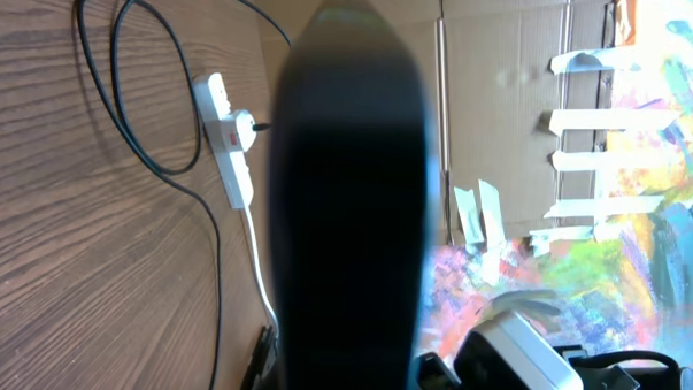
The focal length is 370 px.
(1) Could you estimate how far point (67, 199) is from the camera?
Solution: Relative to the camera, point (67, 199) sits at a depth of 266 millimetres.
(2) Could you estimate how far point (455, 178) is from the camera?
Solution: Relative to the camera, point (455, 178) sits at a depth of 1032 millimetres.
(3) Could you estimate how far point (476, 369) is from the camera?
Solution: Relative to the camera, point (476, 369) sits at a depth of 167 millimetres.
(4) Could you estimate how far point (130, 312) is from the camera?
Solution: Relative to the camera, point (130, 312) sits at a depth of 321 millimetres.
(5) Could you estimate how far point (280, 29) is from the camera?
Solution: Relative to the camera, point (280, 29) sits at a depth of 909 millimetres.
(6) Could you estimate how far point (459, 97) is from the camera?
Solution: Relative to the camera, point (459, 97) sits at a depth of 955 millimetres.
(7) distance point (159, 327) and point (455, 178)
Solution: Going straight from point (159, 327) to point (455, 178) covers 845 millimetres.
